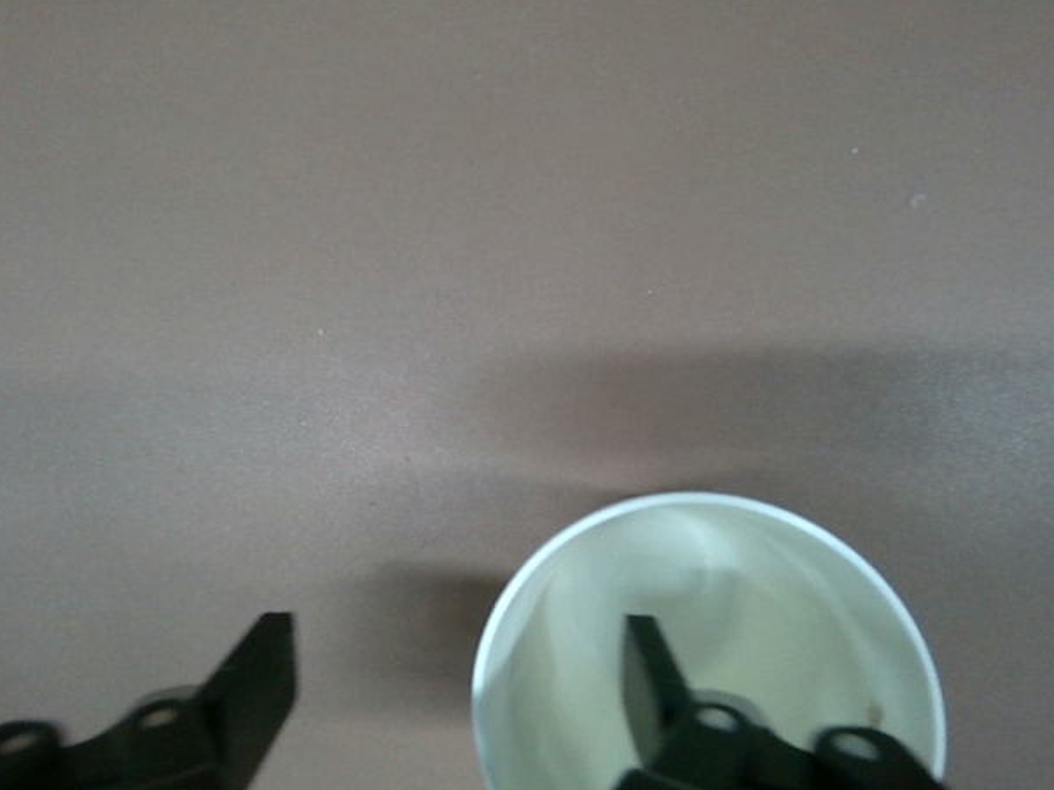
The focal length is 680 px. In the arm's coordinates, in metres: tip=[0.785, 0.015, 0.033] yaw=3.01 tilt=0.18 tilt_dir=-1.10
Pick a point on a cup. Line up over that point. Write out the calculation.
Cup: at (776, 617)
Where the gripper would land: (479, 621)
Offset right in the picture: about 0.081 m
Offset up in the picture: about 0.006 m
Picture right, in the arm's axes = (cos(yaw), sin(yaw)) = (cos(3.01), sin(3.01)) = (-0.991, 0.131)
Picture up, in the arm's axes = (-sin(yaw), cos(yaw)) = (-0.131, -0.991)
Move = offset right * picture right + offset up * picture up = 0.081 * (-0.991, 0.131) + 0.006 * (-0.131, -0.991) = (-0.081, 0.005) m
Target = tip + move = (0.785, 0.015) + (-0.081, 0.005) = (0.704, 0.020) m
Length of the move = sqrt((-0.081)^2 + 0.005^2) = 0.081 m
Lined up before moving (within 0.02 m)? 0.081 >= 0.02, so no
